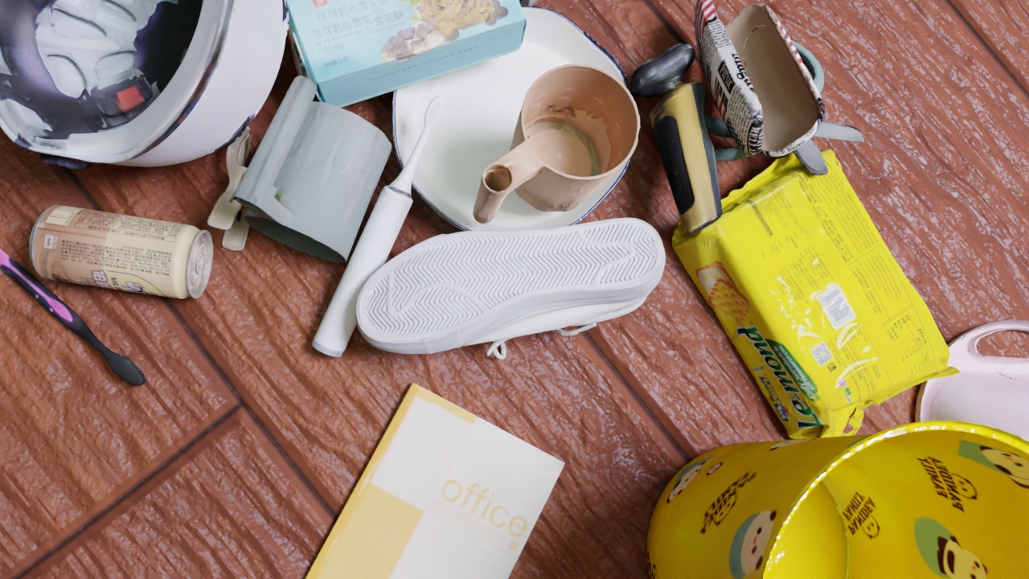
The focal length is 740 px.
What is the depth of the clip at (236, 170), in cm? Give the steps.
Edges: (243, 132), (240, 250)
Real size parallel to the image plane ~ 9.5 cm
Size in the image = sqrt((243 - 240)**2 + (250 - 132)**2) = 118 px
Depth = focal length * real size / size in the image = 740 * 9.5 / 118 = 59.6 cm
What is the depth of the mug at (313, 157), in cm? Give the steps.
Edges: (351, 111), (282, 243)
Real size parallel to the image plane ~ 11.4 cm
Size in the image = sqrt((351 - 282)**2 + (243 - 111)**2) = 149 px
Depth = focal length * real size / size in the image = 740 * 11.4 / 149 = 56.6 cm
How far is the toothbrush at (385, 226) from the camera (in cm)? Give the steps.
Edges: (442, 100), (324, 355)
Real size parallel to the image plane ~ 22.2 cm
Size in the image = sqrt((442 - 324)**2 + (355 - 100)**2) = 281 px
Depth = focal length * real size / size in the image = 740 * 22.2 / 281 = 58.5 cm
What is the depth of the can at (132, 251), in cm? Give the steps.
Edges: (29, 239), (211, 266)
Real size parallel to the image plane ~ 14.2 cm
Size in the image = sqrt((211 - 29)**2 + (266 - 239)**2) = 184 px
Depth = focal length * real size / size in the image = 740 * 14.2 / 184 = 57.1 cm
